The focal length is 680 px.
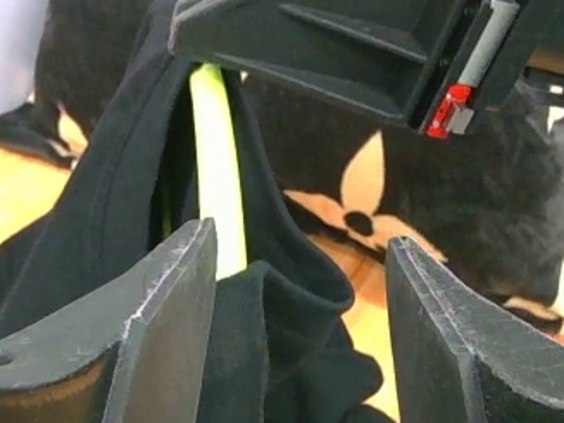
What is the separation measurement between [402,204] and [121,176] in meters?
0.392

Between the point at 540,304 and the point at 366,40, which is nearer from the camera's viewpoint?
the point at 366,40

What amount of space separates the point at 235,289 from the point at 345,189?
1.447 ft

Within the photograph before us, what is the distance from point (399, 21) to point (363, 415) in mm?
268

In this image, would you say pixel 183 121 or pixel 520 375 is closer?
pixel 520 375

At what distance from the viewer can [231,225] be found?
0.599ft

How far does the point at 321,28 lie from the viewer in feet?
0.681

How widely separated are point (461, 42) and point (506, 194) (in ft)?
1.223

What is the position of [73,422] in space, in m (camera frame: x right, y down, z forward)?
(-0.019, 0.019, 0.063)

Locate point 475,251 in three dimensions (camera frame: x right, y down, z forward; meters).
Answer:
(0.166, 0.034, 0.579)

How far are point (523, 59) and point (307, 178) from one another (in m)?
0.419

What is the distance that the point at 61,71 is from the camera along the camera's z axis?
69.6 centimetres

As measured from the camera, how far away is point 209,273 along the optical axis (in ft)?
0.467

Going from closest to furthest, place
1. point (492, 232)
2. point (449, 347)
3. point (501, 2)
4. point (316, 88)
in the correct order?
1. point (449, 347)
2. point (501, 2)
3. point (316, 88)
4. point (492, 232)

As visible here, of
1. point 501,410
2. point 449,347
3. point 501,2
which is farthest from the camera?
point 501,2

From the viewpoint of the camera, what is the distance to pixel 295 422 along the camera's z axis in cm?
35.7

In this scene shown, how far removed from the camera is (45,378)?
6.6 centimetres

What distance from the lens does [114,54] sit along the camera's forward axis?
25.31 inches

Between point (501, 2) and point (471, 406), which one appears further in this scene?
point (501, 2)

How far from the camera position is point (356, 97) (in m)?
0.220

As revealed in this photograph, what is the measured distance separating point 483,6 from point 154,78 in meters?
0.111

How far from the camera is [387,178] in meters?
0.577

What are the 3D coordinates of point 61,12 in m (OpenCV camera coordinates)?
(-0.225, -0.202, 0.678)
